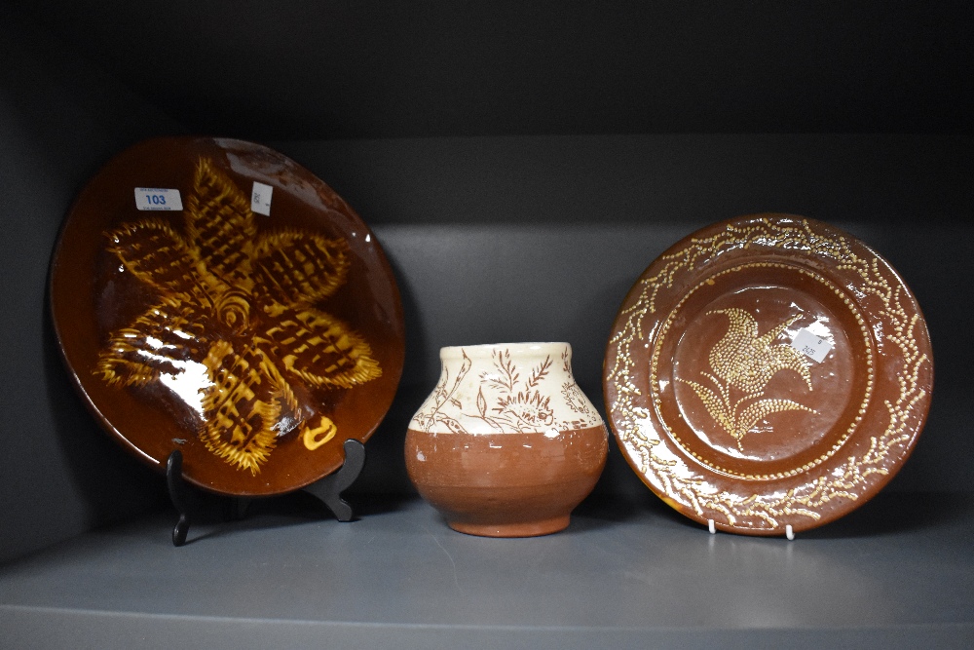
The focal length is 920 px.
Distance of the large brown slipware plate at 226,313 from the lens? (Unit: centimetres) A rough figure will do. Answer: 93
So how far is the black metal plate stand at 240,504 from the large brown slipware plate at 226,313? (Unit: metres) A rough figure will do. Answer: 0.19
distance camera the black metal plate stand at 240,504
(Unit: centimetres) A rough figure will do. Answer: 92
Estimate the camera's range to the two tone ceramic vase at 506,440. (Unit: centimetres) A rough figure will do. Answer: 81
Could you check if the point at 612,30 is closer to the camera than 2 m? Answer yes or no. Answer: yes
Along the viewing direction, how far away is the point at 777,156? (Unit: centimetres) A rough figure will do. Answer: 104
